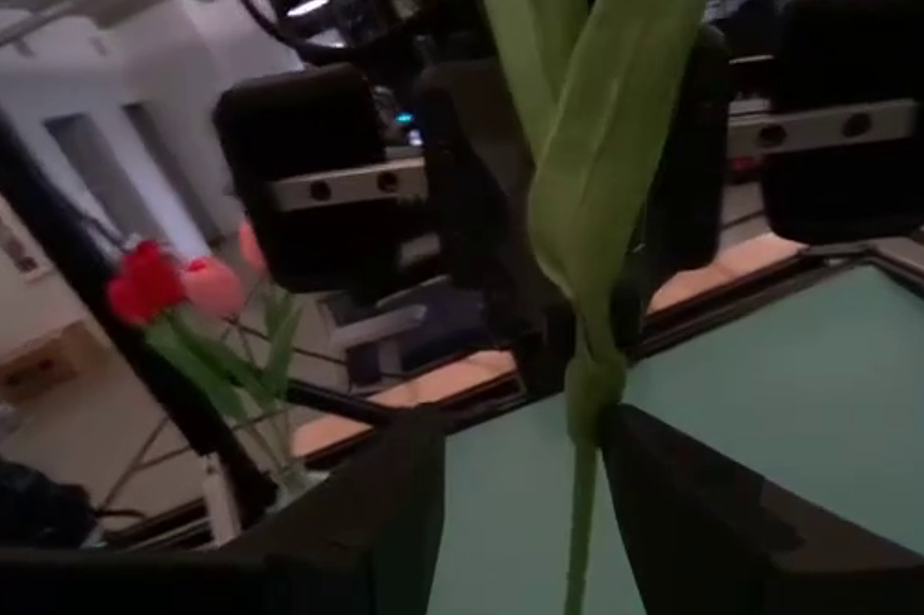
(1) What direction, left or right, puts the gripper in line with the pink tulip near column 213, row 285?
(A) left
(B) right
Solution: (A)
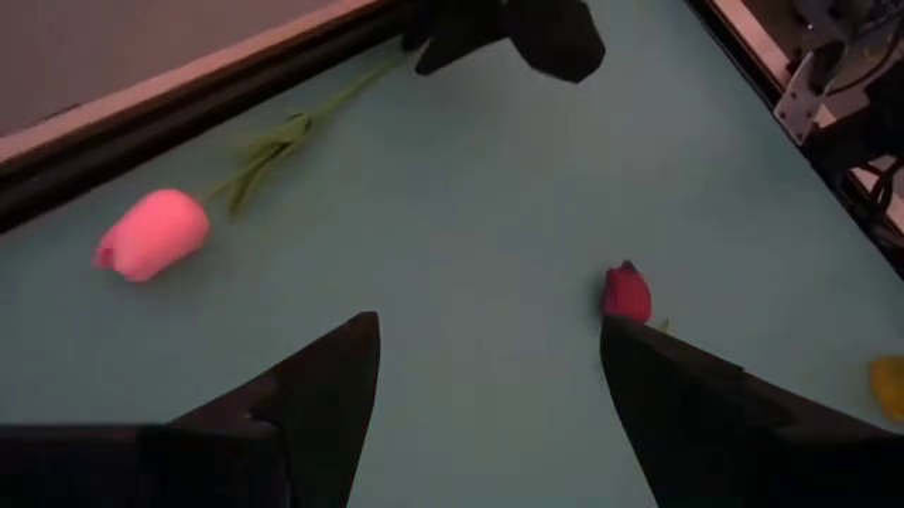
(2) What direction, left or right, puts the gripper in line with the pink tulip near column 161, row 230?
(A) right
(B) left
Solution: (B)
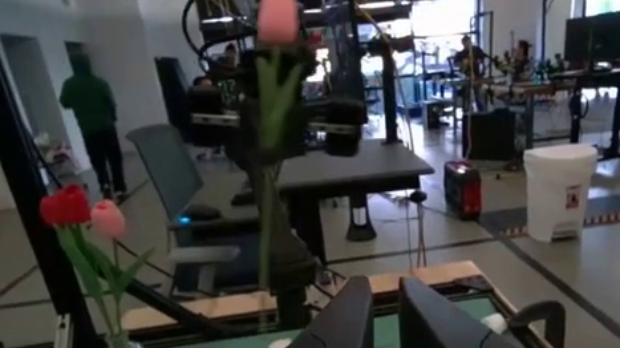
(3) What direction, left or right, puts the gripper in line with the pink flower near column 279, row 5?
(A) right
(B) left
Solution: (B)
